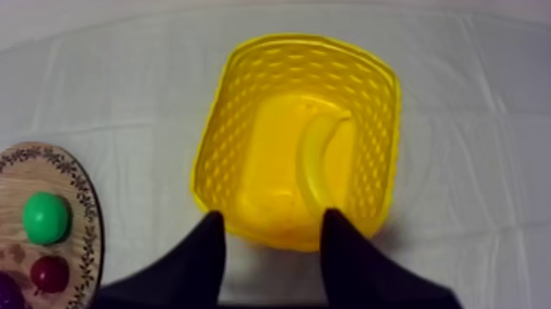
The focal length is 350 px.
Prompt: please estimate depth for the point at (110, 13)
I need it in mm.
Response: 499

Prompt: What is the depth value of the point at (464, 212) (mm)?
Response: 382

Prompt: The point at (28, 34) vs the point at (290, 204), which is nearer the lens?
Response: point at (290, 204)

Prompt: Need depth of the point at (22, 154) from the camera. I need it in mm.
Response: 424

Prompt: From this vantage point, how far off is the point at (306, 238) (mm)?
Response: 375

Prompt: Camera-to-point at (58, 201) range (mm)?
Response: 369

